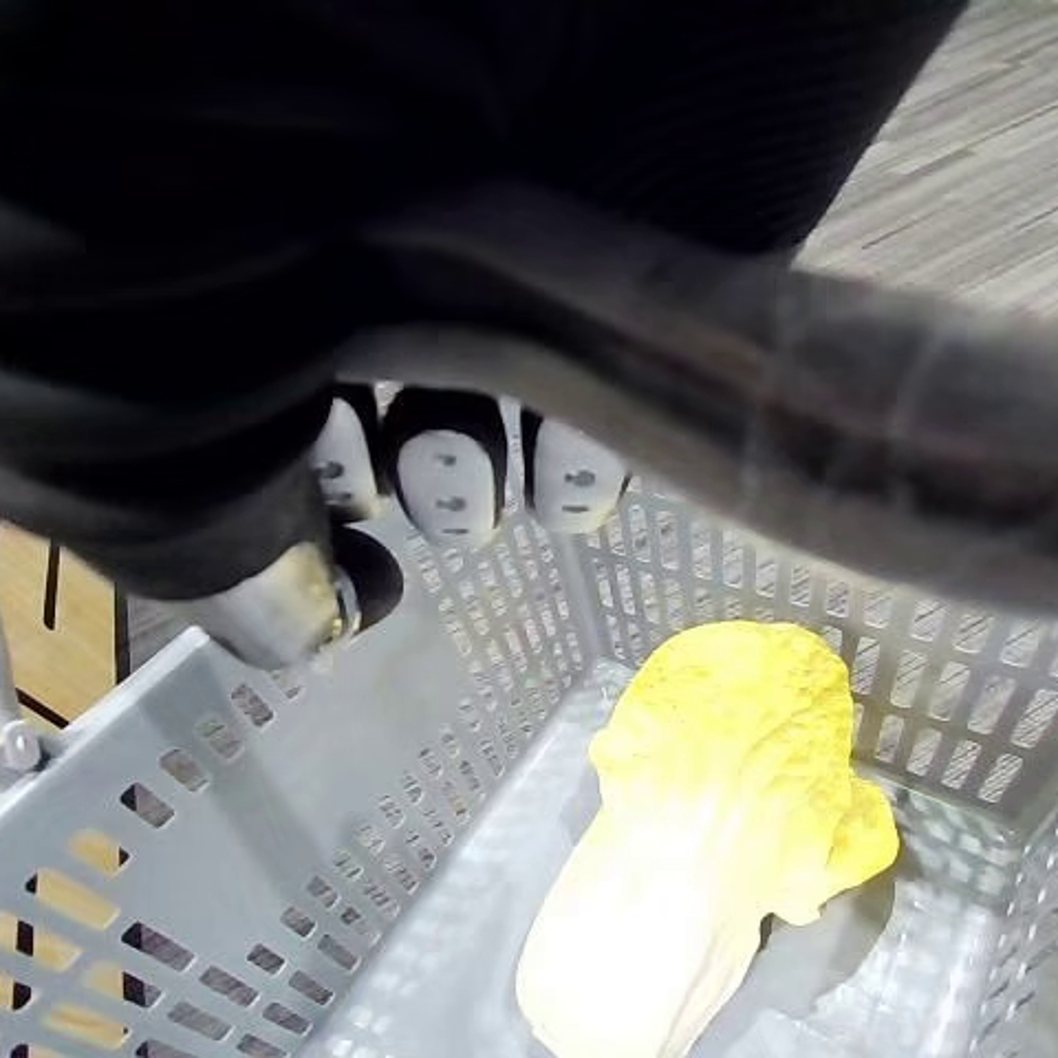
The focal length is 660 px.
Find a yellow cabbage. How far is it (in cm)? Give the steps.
Position in the image: (715, 836)
Endpoints: (517, 991), (850, 687)
Apparent span = √((850 − 517)² + (991 − 687)²) = 451 px
Real span ≈ 16.9 cm
Distance = focal length × real span / apparent span = 660 × 16.9 / 451 = 24.7 cm
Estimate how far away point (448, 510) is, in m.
0.103
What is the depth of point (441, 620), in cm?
27.2
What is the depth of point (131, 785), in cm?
18.8
